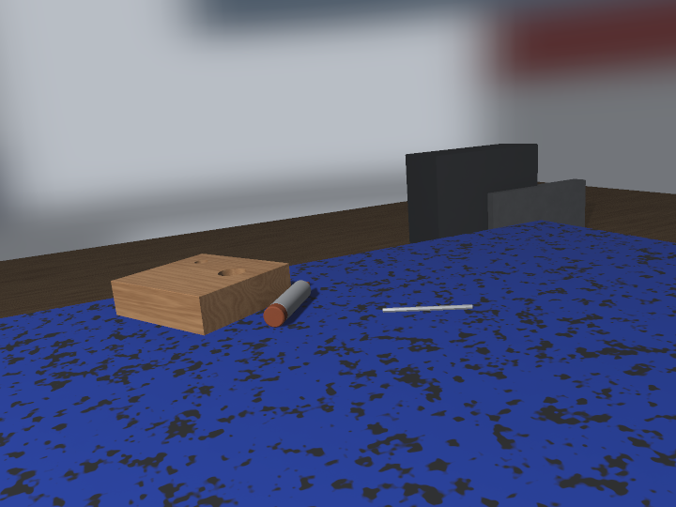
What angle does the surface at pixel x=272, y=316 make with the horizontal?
About 90°.
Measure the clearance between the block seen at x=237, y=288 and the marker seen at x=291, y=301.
About 0.006 meters.
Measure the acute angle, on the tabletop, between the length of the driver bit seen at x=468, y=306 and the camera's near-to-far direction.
About 83°.
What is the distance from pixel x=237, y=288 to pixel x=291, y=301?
About 0.048 meters.
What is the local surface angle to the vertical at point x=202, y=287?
About 90°.
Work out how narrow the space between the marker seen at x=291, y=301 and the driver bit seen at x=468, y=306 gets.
About 0.073 meters.
